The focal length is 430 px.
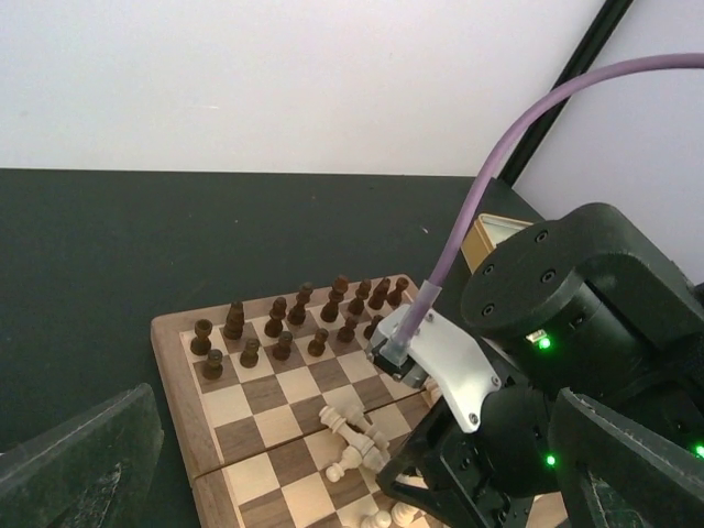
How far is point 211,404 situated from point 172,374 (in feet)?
0.132

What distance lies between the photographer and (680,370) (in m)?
0.152

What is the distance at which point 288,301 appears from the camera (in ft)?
1.420

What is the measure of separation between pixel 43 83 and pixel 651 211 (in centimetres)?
88.1

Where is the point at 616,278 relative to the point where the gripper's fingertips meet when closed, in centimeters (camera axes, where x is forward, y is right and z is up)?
(4.8, 8.8, 2.9)

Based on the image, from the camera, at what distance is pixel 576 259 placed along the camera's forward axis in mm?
148

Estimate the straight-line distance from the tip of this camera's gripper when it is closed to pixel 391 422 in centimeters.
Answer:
29.1

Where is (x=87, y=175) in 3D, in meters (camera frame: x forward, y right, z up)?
(0.514, -0.320, 0.110)

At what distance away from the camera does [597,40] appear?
29.44 inches

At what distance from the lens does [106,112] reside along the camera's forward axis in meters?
0.514

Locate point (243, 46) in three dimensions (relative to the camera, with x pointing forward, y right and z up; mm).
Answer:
(530, -136, 272)

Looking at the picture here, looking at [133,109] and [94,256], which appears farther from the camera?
[133,109]

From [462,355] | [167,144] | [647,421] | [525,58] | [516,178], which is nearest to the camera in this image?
[647,421]

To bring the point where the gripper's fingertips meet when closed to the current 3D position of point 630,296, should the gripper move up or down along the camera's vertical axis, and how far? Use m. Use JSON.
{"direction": "up", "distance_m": 0.023}

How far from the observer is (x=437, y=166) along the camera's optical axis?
0.839m

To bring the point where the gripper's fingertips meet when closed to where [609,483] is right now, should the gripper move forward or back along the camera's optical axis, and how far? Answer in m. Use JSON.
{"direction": "back", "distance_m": 0.021}

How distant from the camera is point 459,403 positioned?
22.8 centimetres

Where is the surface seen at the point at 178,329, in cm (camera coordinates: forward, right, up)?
(36.9, -15.0, -5.4)

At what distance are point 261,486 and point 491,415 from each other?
0.171 meters

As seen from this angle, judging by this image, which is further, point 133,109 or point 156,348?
point 133,109

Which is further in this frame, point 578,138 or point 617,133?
point 578,138

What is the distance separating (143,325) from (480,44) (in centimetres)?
63.3

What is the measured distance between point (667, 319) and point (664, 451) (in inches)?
4.00

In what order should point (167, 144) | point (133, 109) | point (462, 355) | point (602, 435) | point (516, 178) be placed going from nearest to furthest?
point (602, 435)
point (462, 355)
point (133, 109)
point (167, 144)
point (516, 178)

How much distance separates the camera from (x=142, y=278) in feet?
1.400

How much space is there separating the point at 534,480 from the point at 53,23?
0.574 meters

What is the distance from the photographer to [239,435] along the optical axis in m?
0.319
